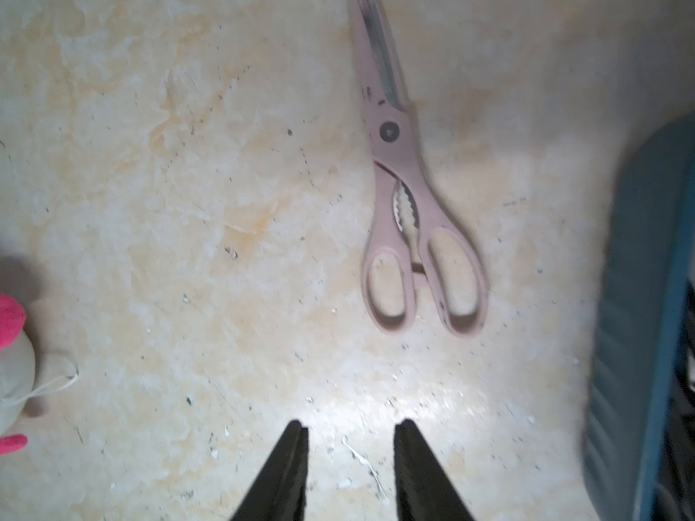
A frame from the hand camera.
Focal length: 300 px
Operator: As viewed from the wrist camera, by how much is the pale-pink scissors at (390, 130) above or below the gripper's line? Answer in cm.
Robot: 7.5 cm up
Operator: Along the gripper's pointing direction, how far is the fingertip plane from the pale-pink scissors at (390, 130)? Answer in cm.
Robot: about 13.0 cm
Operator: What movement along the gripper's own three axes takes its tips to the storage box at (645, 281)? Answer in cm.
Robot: 13.2 cm to the right, 2.5 cm up and 5.2 cm forward
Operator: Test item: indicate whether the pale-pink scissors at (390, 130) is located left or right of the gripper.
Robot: right
